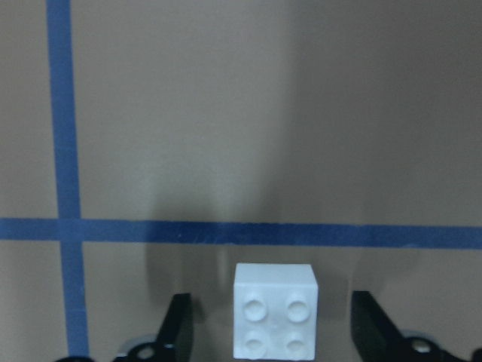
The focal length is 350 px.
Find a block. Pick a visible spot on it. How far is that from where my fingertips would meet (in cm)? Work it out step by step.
Where the fingertips would meet: pixel (269, 307), depth: about 16.0 cm
Block: pixel (275, 294), depth: about 14.2 cm
Forward = object depth - fingertip depth = 14.2 - 16.0 = -1.8 cm
Right of the fingertips: about 0.1 cm
Down from the fingertips: about -1.2 cm
Straight-line distance = sqrt(forward^2 + right^2 + down^2) = sqrt((-1.8)^2 + 0.1^2 + (-1.2)^2) = 2.2 cm
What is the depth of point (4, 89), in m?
0.155
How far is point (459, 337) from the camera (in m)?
0.164
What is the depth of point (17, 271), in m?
0.166
